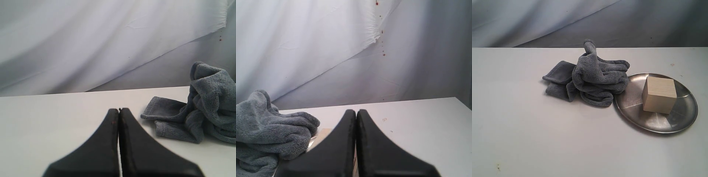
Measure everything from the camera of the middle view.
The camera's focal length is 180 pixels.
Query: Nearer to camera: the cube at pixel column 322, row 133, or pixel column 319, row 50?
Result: the cube at pixel column 322, row 133
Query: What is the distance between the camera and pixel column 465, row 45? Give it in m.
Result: approximately 0.855 m
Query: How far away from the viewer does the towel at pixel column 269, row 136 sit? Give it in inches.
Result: approximately 16.4 in
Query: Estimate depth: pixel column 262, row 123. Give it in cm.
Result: approximately 45.6 cm
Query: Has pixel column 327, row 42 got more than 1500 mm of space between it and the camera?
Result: no
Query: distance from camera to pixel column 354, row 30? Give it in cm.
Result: approximately 86.4 cm
